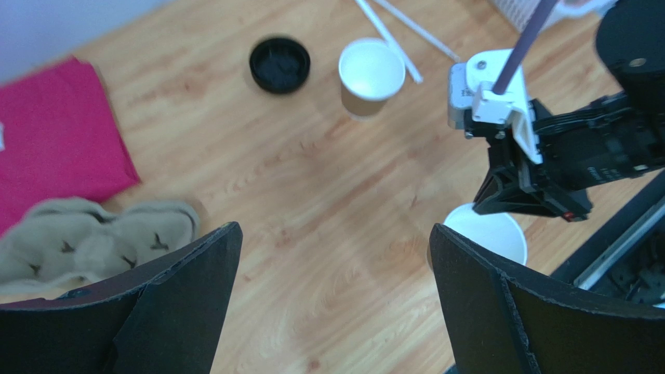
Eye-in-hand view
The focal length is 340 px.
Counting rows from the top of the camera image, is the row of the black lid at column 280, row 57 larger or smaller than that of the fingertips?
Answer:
The row number is smaller for the black lid at column 280, row 57.
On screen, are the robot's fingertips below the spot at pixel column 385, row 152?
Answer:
Yes.
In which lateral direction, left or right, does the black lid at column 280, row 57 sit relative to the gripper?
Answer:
Hmm, left.
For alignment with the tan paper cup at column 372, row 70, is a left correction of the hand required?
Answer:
no
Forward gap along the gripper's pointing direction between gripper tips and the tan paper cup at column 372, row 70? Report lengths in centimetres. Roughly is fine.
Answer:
Approximately 32 centimetres.
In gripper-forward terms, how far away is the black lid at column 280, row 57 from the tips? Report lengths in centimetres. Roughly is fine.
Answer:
About 41 centimetres, forward only.
